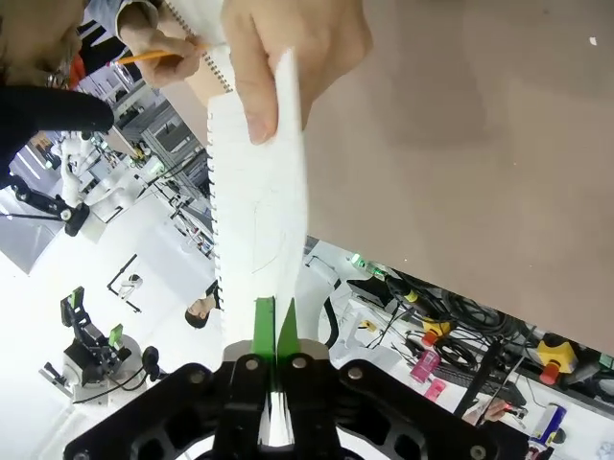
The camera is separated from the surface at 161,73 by 37.2 centimetres.
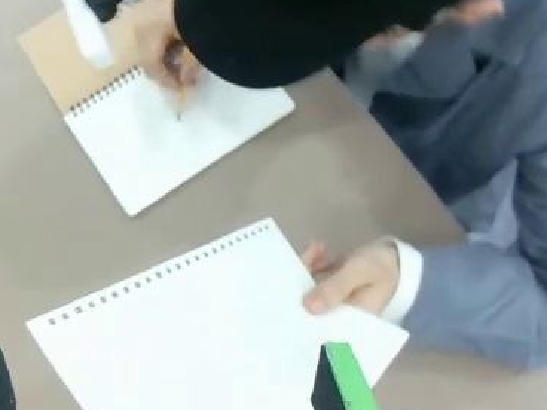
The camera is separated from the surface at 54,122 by 55.2 centimetres.
